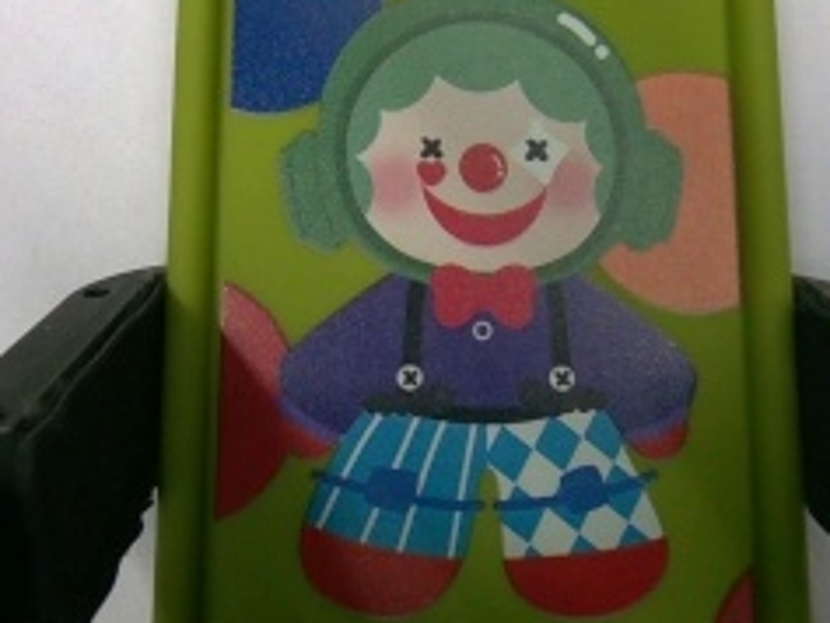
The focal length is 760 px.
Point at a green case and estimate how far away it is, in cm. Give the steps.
Pixel: (481, 491)
Edge pixels: (169, 255), (786, 255)
Apparent size = 786 - 169 = 617 px
True size: about 6.6 cm
Depth = focal length * true size / apparent size = 760 * 6.6 / 617 = 8.1 cm
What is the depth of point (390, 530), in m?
0.078
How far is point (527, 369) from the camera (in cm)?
8.0
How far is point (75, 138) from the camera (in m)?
0.107
